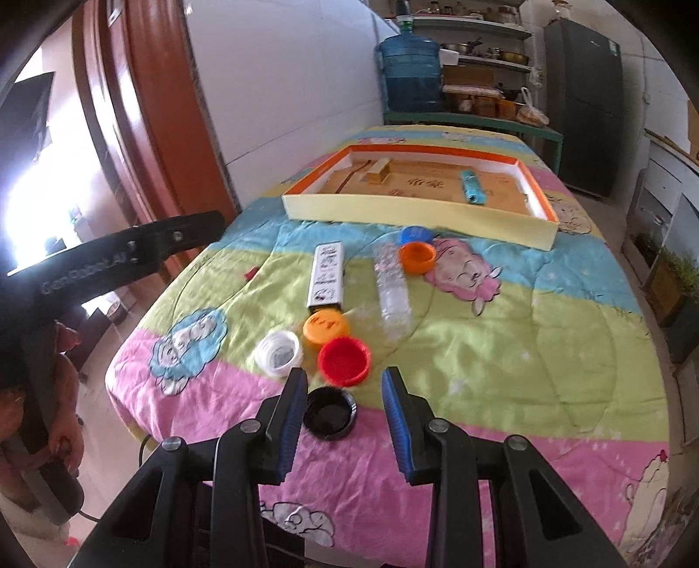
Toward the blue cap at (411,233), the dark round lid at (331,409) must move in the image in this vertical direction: up.
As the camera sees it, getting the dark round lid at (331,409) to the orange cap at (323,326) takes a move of 0.3 inches left, 1.7 inches up and 1.3 inches forward.
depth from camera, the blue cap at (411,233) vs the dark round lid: farther
